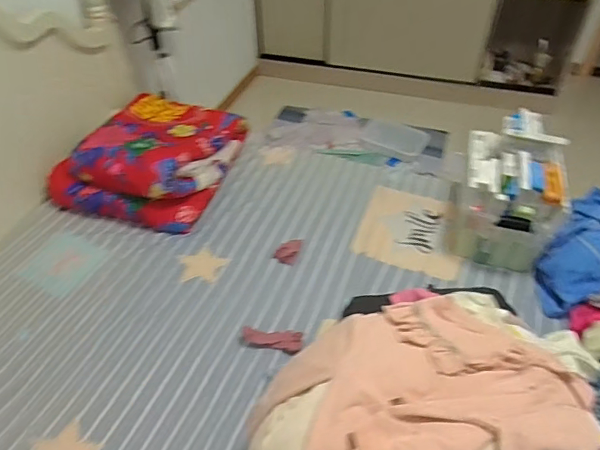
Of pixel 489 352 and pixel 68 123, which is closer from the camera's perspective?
pixel 489 352

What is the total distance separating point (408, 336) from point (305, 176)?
42.45 inches

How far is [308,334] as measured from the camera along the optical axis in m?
1.23

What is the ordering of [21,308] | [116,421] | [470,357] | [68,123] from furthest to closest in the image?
1. [68,123]
2. [21,308]
3. [116,421]
4. [470,357]

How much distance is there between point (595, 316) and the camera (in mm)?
1214

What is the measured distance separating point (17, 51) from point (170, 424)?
120.1 cm

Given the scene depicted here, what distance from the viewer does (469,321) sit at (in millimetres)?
766

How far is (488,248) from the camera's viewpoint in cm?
137.1

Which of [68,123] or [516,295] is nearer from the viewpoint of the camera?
[516,295]

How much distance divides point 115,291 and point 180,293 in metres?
0.20

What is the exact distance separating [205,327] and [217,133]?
764 mm

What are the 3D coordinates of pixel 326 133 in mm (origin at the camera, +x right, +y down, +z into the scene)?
(142, -499, 2551)

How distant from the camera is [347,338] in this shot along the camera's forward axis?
775 millimetres

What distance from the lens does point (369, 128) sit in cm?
267.1

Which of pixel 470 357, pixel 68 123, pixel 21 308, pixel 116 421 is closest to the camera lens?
pixel 470 357

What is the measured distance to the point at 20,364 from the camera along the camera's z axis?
119.6 cm

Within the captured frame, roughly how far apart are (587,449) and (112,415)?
0.95 m

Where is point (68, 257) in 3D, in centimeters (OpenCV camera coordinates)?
(-71.8, 10.0, 143.3)

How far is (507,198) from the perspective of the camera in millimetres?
1252

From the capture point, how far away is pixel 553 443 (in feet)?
1.96

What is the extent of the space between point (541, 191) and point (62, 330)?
1.32 m

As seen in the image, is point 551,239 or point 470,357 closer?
point 470,357

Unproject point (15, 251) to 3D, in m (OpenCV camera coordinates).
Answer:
(-0.906, 0.086, 1.467)
